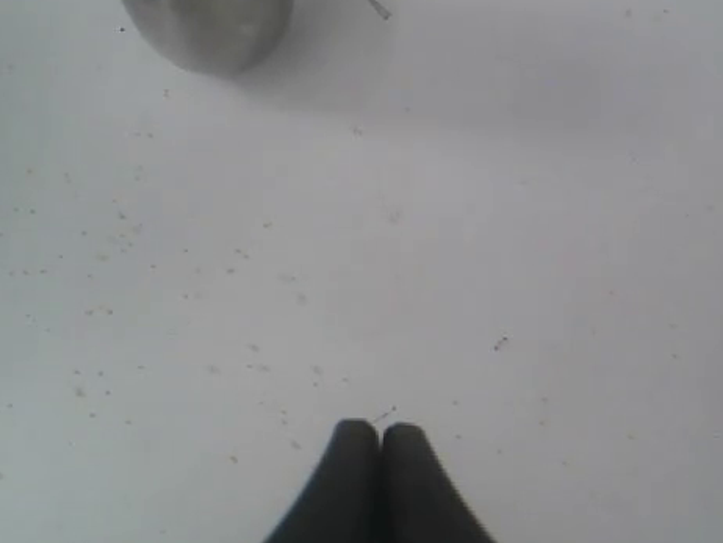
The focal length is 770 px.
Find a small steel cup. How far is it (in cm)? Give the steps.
Position in the image: (212, 17)
Edge pixels: (133, 19), (288, 19)
Size in the image = 288 - 133 = 155 px
True size ≈ 7.5 cm
Distance = focal length × true size / size in the image = 770 × 7.5 / 155 = 37.3 cm
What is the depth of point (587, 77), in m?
0.39
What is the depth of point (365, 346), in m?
0.37
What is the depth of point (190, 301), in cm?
37.9
